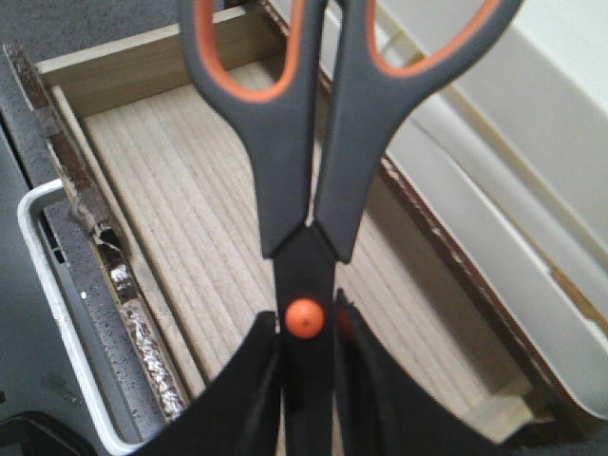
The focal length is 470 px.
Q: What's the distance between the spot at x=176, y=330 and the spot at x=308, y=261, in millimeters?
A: 155 mm
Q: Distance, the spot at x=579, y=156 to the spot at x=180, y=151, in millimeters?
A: 252 mm
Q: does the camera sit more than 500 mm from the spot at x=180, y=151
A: no
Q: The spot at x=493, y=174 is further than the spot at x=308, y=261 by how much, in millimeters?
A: 96 mm
